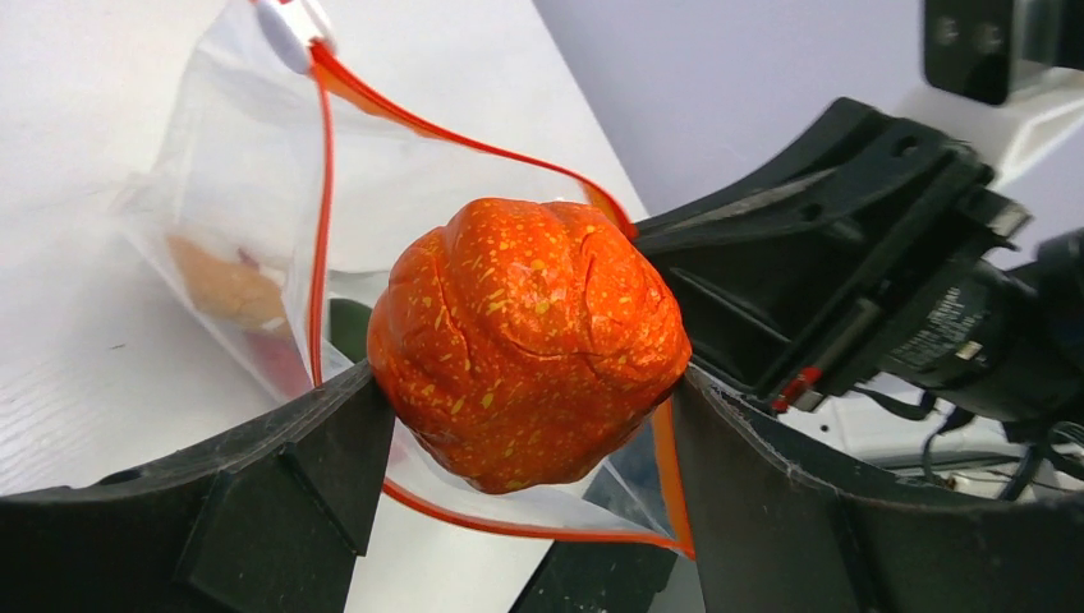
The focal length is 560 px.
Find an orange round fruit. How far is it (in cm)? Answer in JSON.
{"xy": [529, 339], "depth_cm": 11.5}
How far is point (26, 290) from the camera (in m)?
0.272
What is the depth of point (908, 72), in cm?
59.8
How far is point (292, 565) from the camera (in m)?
0.090
